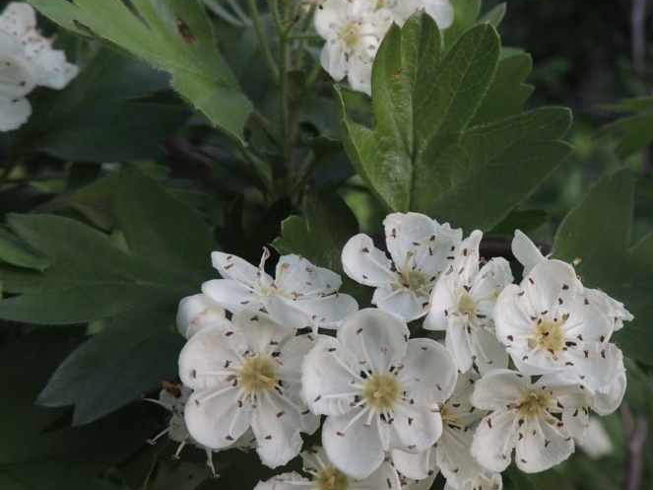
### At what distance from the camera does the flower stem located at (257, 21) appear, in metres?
0.146

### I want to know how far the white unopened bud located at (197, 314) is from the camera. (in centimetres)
12.0

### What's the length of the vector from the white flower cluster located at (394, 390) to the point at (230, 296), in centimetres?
1.8

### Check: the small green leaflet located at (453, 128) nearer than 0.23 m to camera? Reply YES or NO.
YES.

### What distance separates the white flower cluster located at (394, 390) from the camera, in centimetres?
12.1

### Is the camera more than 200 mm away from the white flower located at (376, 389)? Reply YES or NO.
NO.

